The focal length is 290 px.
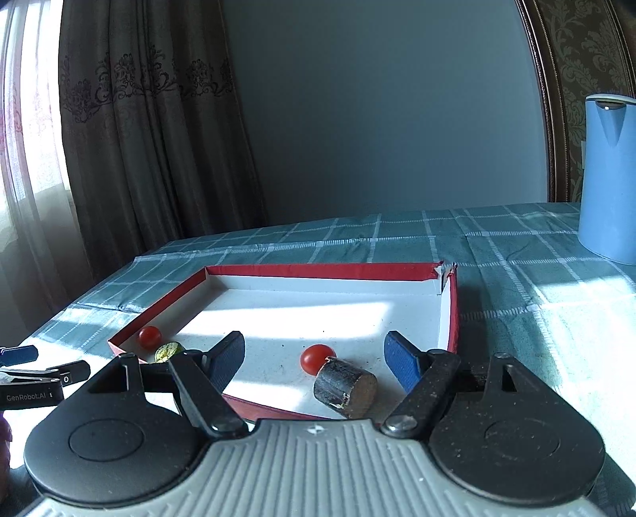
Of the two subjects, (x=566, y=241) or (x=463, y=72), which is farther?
(x=463, y=72)

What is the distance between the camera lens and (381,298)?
0.308 meters

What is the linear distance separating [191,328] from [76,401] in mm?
287

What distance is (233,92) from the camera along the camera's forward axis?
1.204 m

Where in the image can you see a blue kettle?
(608, 179)

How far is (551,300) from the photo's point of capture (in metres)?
0.230

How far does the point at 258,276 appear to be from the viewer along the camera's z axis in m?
0.377

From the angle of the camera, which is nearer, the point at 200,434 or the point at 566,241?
the point at 200,434

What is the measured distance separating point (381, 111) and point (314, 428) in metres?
1.114

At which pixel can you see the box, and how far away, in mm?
[451,310], 224 mm

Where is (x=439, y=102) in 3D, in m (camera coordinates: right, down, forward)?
(0.428, -0.554, 0.846)

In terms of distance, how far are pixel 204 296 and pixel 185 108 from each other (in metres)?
1.054

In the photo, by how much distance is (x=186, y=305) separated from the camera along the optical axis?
366mm

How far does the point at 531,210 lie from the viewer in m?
0.477

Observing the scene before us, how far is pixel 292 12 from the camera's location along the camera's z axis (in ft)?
3.032

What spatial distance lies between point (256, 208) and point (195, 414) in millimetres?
1401

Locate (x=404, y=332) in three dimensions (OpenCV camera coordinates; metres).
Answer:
(0.080, 0.061, 0.252)

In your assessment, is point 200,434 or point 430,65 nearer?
point 200,434

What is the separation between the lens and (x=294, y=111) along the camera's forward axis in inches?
44.63
